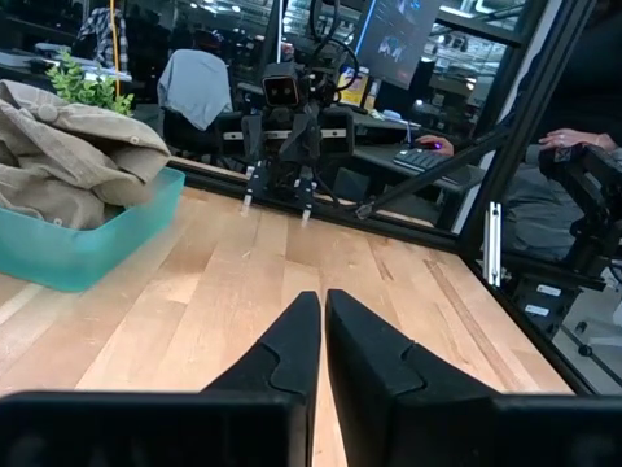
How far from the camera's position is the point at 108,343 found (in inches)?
13.33

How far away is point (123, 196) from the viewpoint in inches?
16.43

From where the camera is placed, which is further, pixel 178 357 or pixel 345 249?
pixel 345 249

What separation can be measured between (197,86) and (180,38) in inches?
16.90

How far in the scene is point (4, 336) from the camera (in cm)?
31.0

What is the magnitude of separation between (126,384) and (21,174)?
21.2 centimetres

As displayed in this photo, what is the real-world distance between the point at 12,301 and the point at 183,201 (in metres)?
0.361

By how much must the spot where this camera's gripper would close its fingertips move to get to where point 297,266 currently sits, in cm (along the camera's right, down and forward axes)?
(-2.3, 2.5, 47.2)

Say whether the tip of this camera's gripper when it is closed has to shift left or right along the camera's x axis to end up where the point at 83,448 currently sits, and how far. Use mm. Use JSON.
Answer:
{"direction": "left", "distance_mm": 23}

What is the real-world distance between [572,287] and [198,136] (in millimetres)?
3007

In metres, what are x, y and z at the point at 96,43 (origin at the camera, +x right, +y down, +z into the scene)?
(-1.606, -1.420, 3.035)

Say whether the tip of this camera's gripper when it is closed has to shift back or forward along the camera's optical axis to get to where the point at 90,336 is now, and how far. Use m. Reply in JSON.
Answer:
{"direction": "forward", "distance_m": 0.229}

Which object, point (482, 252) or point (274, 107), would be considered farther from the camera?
point (482, 252)

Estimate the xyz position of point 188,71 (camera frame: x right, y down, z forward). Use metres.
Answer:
(-0.959, -1.256, 3.221)

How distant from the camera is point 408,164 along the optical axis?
121.6 cm

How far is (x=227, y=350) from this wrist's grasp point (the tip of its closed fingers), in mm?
290

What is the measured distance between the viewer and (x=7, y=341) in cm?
30.7

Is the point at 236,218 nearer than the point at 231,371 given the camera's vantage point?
No

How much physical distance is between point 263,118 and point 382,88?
1.216m

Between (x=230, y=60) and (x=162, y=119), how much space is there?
74.1 cm

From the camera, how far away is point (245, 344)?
15.47 inches

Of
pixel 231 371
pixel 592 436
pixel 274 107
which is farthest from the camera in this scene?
pixel 274 107

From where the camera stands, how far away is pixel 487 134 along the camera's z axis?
75.6 cm

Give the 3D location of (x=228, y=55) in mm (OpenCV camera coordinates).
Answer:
(-680, -1459, 3410)

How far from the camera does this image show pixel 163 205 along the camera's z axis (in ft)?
1.748

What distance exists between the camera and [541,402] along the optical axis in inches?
1.44

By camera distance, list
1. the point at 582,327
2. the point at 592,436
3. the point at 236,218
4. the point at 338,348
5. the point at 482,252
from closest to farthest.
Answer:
the point at 592,436
the point at 338,348
the point at 236,218
the point at 482,252
the point at 582,327
